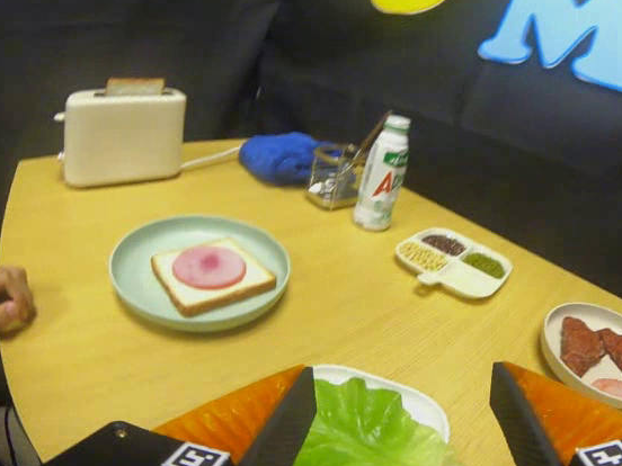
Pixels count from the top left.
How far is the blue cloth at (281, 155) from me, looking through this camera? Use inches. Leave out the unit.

26.4

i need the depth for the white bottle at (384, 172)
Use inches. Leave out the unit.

20.6

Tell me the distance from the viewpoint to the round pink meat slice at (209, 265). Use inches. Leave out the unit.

14.9

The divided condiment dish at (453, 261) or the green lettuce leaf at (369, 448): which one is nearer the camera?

green lettuce leaf

